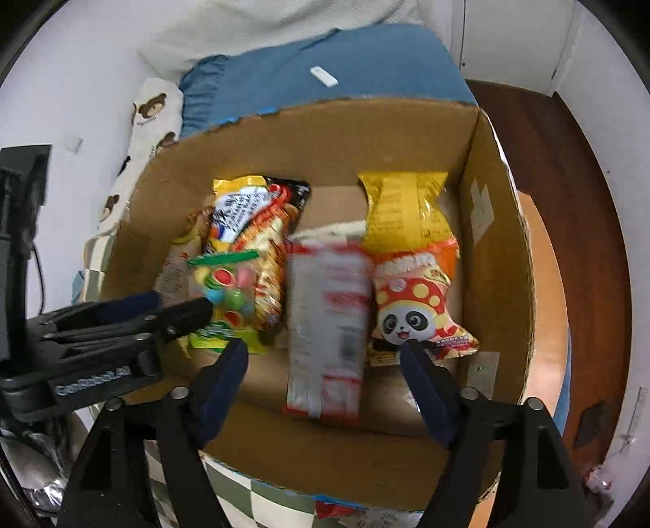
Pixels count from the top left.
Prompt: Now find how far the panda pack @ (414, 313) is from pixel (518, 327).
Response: About 6.6 centimeters.

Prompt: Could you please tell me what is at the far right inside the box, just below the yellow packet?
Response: A red and orange snack packet with a cartoon panda

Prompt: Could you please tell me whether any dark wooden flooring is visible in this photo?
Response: Yes, on the right side.

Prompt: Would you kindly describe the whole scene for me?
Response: An open cardboard box holding several colourful snack packets sits in the middle of a room, with black robotic gripper parts reaching in from the left and bottom. Behind the box are blue and white fabrics, and a checked green and white cloth shows below it. White walls, a pale door and a dark wooden floor are visible around the edges.

